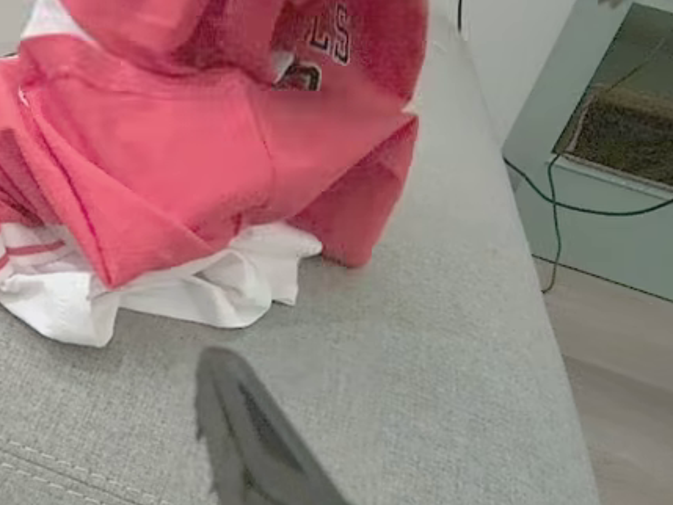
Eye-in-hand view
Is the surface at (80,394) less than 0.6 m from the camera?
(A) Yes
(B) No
A
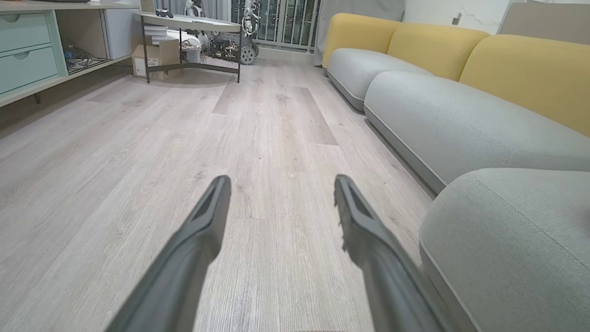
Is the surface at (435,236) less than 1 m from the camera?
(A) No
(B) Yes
B
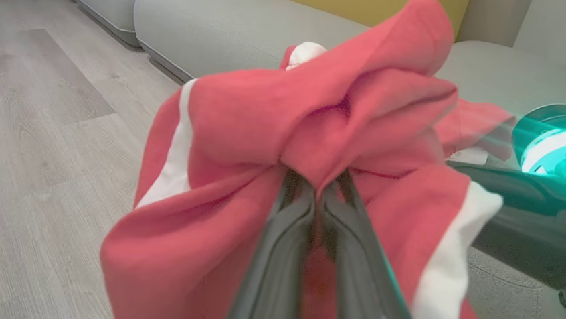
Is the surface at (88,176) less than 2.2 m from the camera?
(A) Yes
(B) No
A
